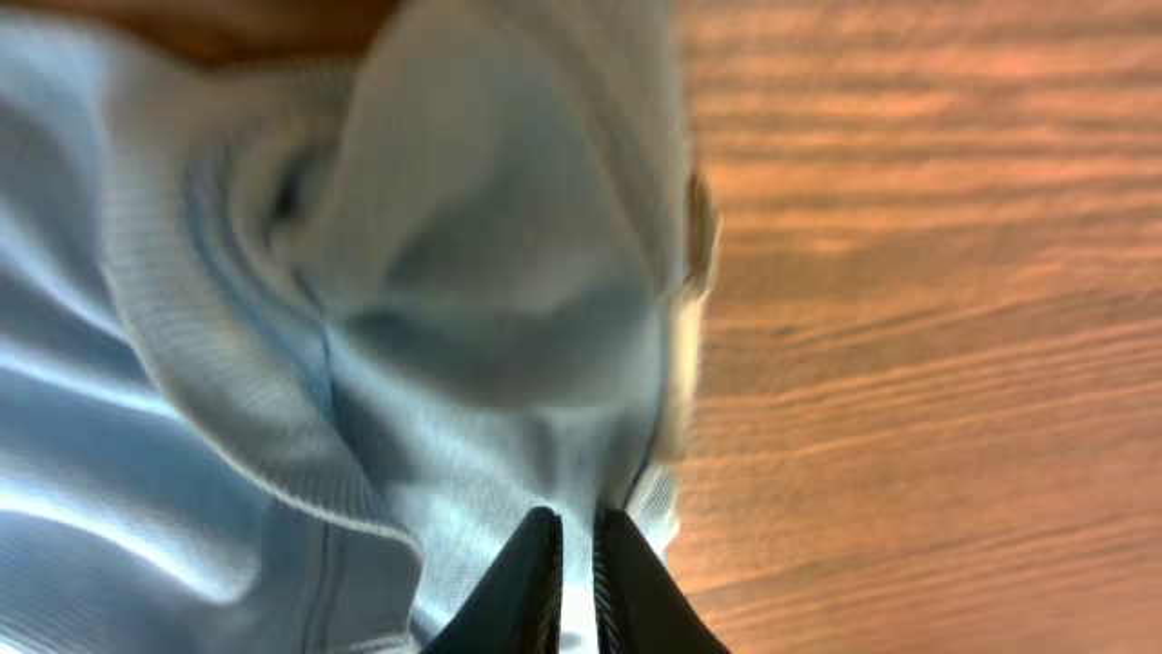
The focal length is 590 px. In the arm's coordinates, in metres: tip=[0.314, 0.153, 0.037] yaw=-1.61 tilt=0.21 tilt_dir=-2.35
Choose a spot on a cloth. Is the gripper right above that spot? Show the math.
Cloth: at (345, 271)
Going straight down, the gripper lands at: (551, 414)
Gap right in the picture ≈ -0.035 m
Gap up in the picture ≈ 0.032 m
Picture right, in the arm's axes = (cos(yaw), sin(yaw)) = (cos(-1.61), sin(-1.61)) = (-0.039, -0.999)
Picture up, in the arm's axes = (-sin(yaw), cos(yaw)) = (0.999, -0.039)
Move = gap right × picture right + gap up × picture up = -0.035 × (-0.039, -0.999) + 0.032 × (0.999, -0.039) = (0.033, 0.034) m
Goal = tip + move = (0.314, 0.153) + (0.033, 0.034) = (0.347, 0.187) m
Distance to move = √(0.033² + 0.034²) = 0.047 m
Lined up (within 0.02 m)? 0.047 ≥ 0.02, so no
